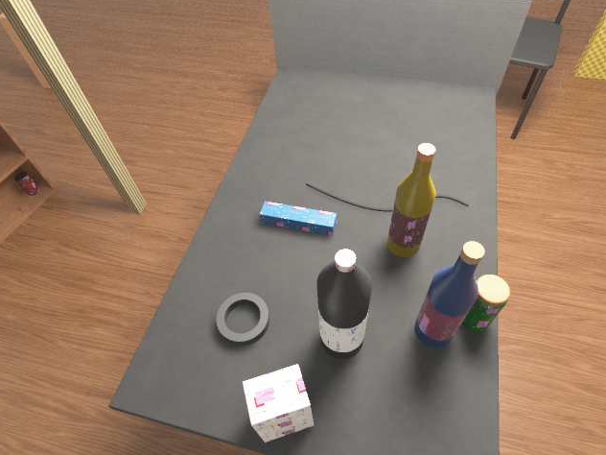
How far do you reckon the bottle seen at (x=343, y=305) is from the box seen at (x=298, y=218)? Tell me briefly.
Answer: About 15 in, straight-line.
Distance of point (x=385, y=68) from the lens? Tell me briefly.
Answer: Looks like 53 in.
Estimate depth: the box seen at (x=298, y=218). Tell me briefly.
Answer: Roughly 39 in from the viewpoint.
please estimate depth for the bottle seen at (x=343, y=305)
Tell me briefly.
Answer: That's 25 in.
